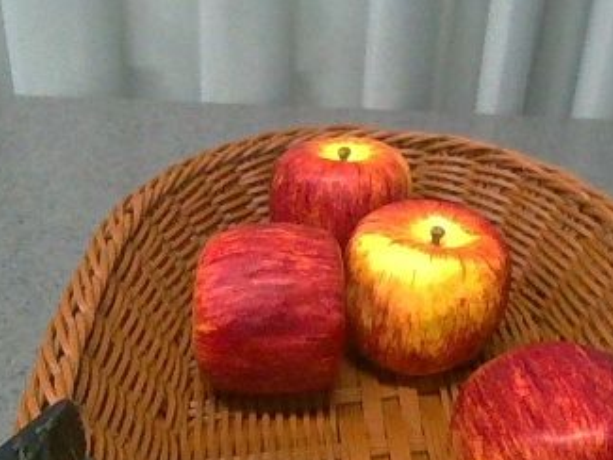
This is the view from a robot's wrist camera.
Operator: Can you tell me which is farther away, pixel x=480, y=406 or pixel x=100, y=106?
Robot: pixel x=100, y=106
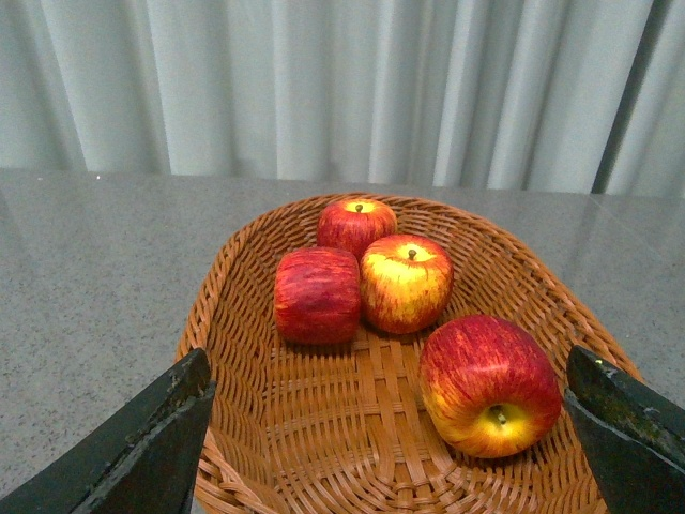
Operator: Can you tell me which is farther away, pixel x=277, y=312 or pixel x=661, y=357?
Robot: pixel x=661, y=357
